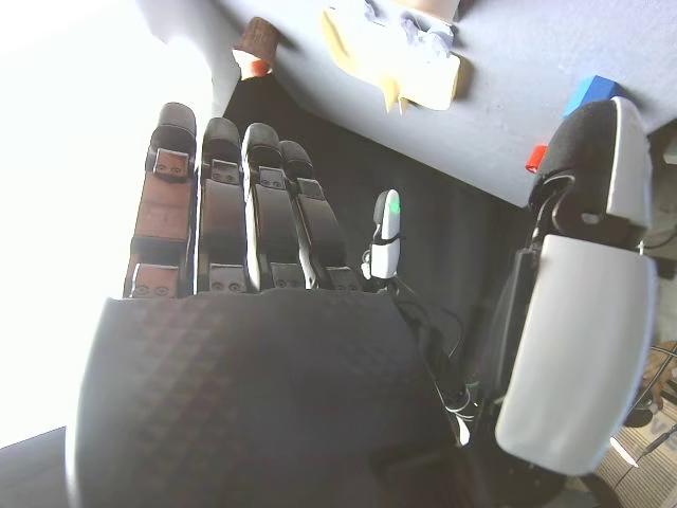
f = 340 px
In the real scene, pixel (252, 57) and pixel (293, 120) are separated by 0.33 m, point to point.
The Euclidean distance from pixel (462, 284) to pixel (491, 23) measures 0.71 m.
Weighing pixel (423, 43) against pixel (120, 61) for camera distance, the nearer is pixel (423, 43).
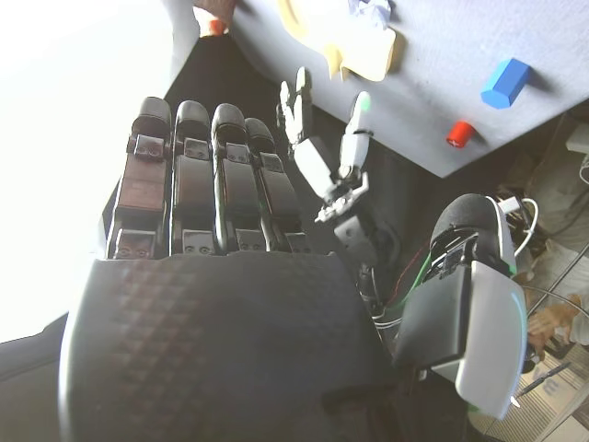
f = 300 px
In the real scene, pixel (154, 27) and pixel (83, 79) are separated by 0.15 m, point to point.
The Euclidean distance from pixel (96, 23) to pixel (418, 77) measures 0.48 m.
Weighing pixel (418, 77) against pixel (435, 134) for camera distance, the nearer is pixel (418, 77).
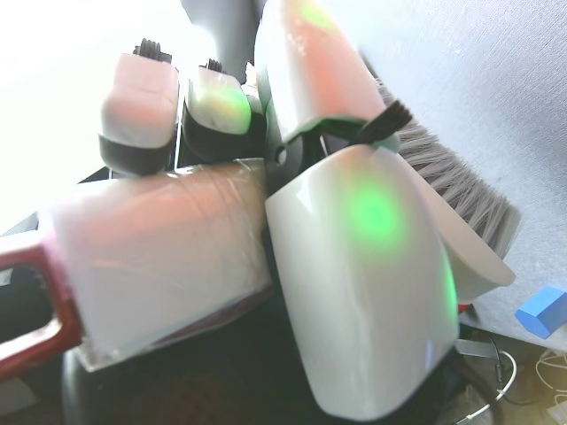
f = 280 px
In the real scene, pixel (426, 68) and pixel (525, 155) are separated by 0.10 m, point to point.
The Euclidean distance from pixel (530, 91) to pixel (213, 40) measures 0.42 m.
Weighing pixel (530, 91) against pixel (525, 155) for camera distance, the nearer is pixel (530, 91).
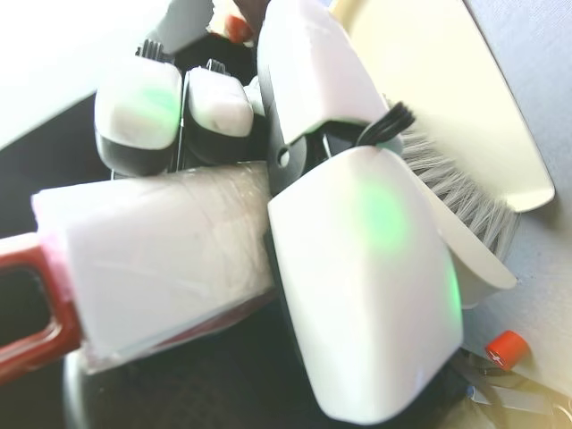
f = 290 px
In the real scene, pixel (498, 16) and pixel (534, 413) are separated by 0.43 m, point to point.
The Euclidean distance from pixel (362, 50) to pixel (511, 378) measures 0.42 m.
Weighing pixel (534, 413) against pixel (498, 16) for camera distance, the nearer is pixel (498, 16).
